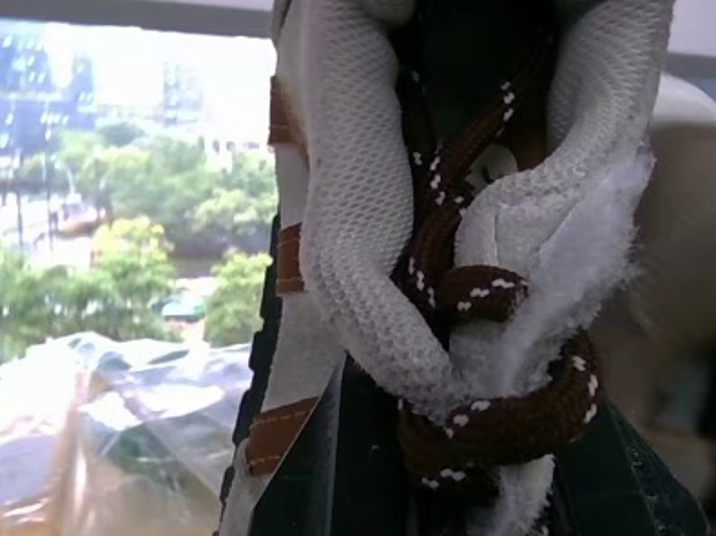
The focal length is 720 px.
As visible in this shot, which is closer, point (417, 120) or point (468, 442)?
point (468, 442)

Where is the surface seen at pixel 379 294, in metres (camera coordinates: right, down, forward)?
(0.002, 0.003, 0.068)

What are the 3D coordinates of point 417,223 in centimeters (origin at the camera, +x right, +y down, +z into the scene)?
(0.6, -0.5, 7.5)

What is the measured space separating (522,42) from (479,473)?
0.171 feet

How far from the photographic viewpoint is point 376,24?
0.254 feet

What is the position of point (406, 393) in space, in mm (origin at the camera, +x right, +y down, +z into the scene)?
(4, 11, 65)

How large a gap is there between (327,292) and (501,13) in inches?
1.63

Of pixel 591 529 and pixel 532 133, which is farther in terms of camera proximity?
pixel 532 133

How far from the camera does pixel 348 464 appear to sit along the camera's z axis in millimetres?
64

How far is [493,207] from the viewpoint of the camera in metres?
0.067

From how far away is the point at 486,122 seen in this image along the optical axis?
0.264 feet

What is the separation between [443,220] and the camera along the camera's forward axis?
7.2 cm

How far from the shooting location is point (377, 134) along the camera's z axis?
76 millimetres

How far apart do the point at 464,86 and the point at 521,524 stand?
5.1 cm

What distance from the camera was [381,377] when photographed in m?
0.066

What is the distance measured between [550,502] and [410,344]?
1.9 cm

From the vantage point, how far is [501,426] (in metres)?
0.060

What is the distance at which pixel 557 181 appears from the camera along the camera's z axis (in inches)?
2.67
